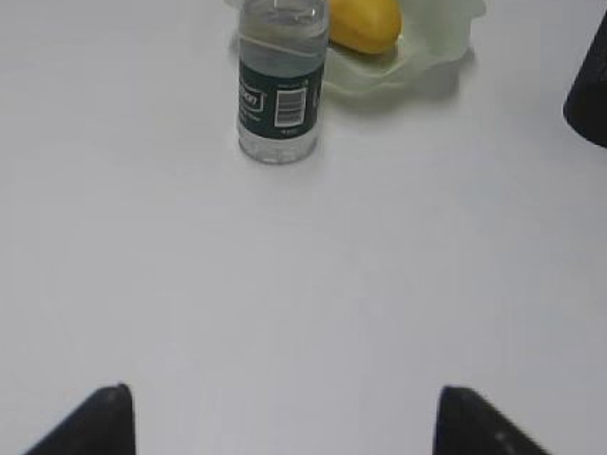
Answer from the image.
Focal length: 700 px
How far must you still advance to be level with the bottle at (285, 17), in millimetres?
337 millimetres
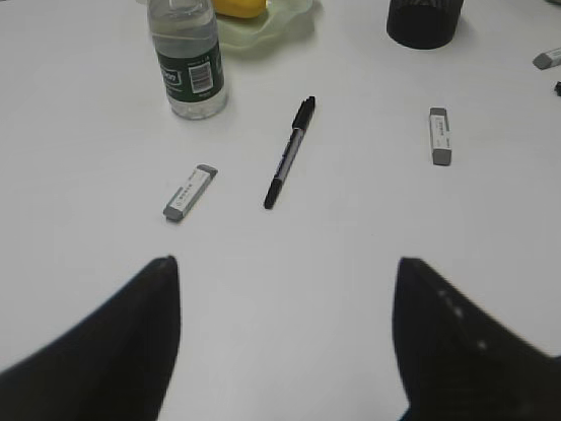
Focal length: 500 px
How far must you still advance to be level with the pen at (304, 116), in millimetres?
365 millimetres
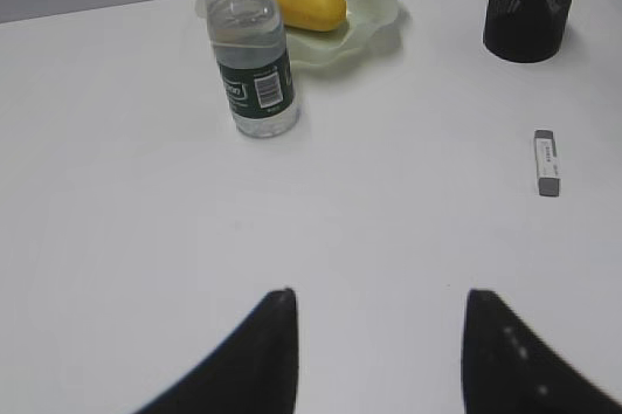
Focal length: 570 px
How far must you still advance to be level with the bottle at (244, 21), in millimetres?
330 millimetres
